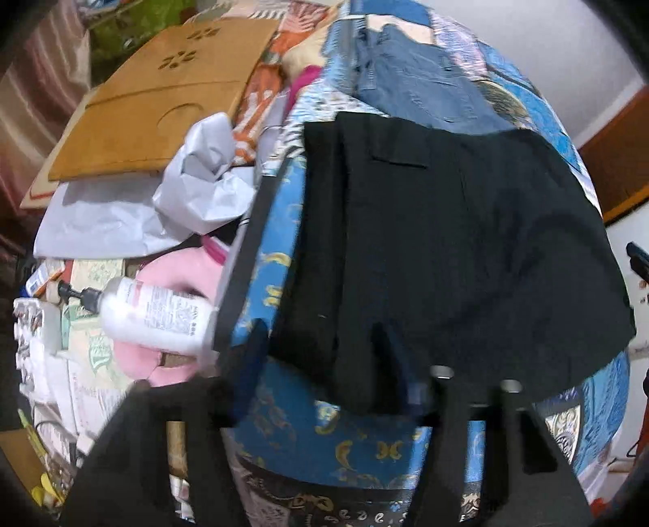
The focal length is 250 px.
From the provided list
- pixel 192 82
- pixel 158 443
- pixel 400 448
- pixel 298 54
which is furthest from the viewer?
pixel 298 54

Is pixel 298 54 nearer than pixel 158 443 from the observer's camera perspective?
No

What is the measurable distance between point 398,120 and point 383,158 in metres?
0.051

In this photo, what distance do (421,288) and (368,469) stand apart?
10.2 cm

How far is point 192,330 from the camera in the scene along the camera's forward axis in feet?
0.740

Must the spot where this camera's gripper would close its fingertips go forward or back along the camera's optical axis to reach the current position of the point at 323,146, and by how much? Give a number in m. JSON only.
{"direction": "forward", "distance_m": 0.027}

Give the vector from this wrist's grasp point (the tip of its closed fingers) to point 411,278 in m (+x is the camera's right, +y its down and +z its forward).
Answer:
(0.047, -0.026, 0.000)

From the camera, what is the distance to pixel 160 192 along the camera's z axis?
0.231 m

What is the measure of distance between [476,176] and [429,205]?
0.063 meters

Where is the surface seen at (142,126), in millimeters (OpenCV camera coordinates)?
(-251, -185, 235)

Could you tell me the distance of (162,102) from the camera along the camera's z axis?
0.250m

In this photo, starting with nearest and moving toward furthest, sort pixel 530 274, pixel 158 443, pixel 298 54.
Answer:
pixel 158 443
pixel 530 274
pixel 298 54

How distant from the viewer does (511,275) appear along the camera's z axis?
13.0 cm

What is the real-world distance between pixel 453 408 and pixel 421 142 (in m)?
0.180

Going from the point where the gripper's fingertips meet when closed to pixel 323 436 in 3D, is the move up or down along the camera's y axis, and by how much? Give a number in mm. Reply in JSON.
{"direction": "down", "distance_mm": 54}

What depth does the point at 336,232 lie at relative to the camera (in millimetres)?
137

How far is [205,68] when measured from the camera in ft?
0.931

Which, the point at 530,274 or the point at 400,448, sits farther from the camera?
the point at 530,274

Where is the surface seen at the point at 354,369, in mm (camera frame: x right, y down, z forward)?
(13, 49, 107)

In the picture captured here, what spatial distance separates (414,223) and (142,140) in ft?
1.095

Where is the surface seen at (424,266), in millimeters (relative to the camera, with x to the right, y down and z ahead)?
(56, 3, 134)

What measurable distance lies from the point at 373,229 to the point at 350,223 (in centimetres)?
1.4

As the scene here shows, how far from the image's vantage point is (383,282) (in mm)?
128

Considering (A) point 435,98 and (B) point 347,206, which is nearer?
(B) point 347,206

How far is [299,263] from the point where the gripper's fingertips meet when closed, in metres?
0.037

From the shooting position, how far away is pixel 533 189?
0.502 ft

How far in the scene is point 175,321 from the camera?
21.7 cm
